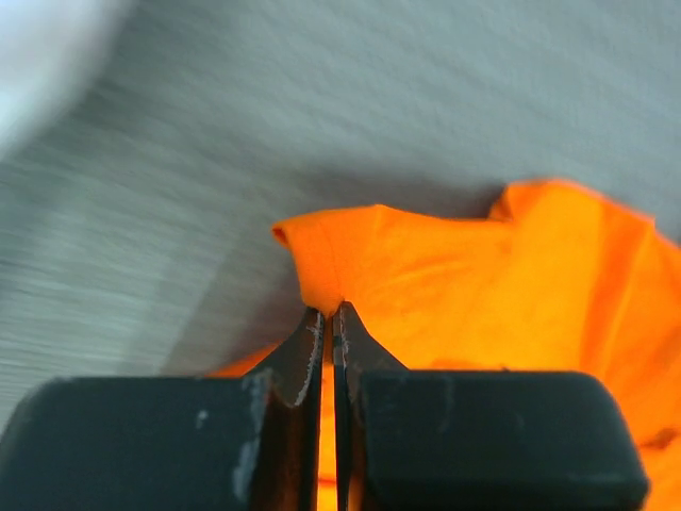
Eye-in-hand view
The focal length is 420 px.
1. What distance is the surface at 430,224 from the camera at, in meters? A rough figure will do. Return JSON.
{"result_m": 0.21}
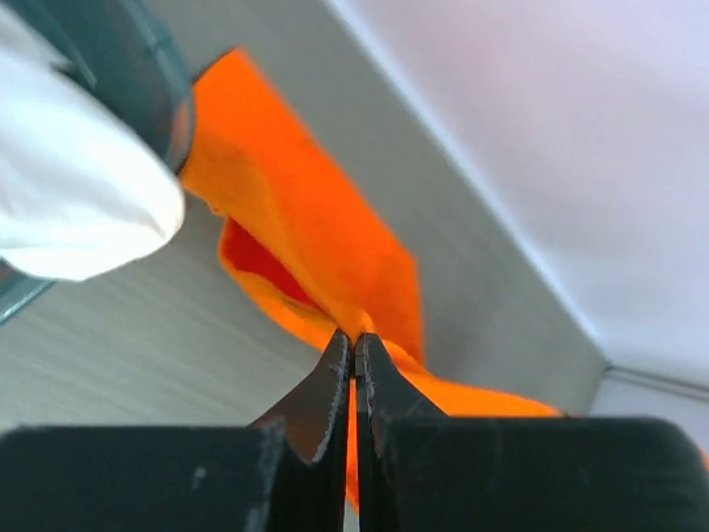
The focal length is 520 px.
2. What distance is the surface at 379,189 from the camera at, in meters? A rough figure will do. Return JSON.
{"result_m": 0.58}
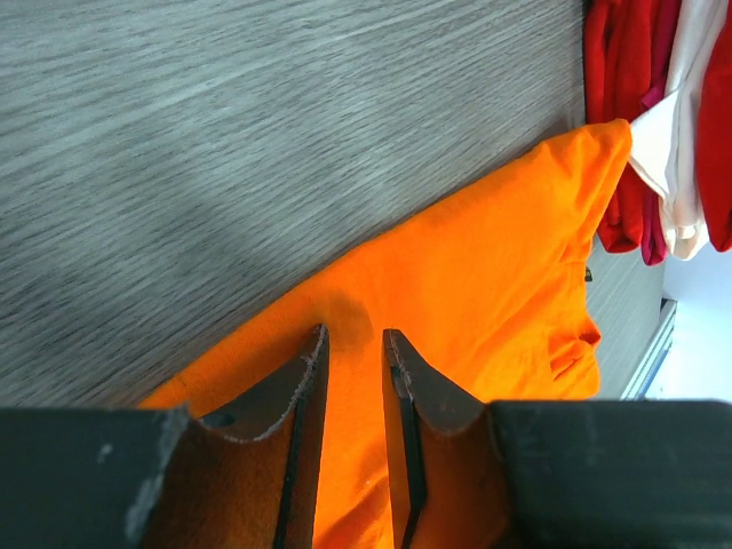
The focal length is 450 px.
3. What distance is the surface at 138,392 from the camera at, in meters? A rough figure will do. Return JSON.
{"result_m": 0.11}
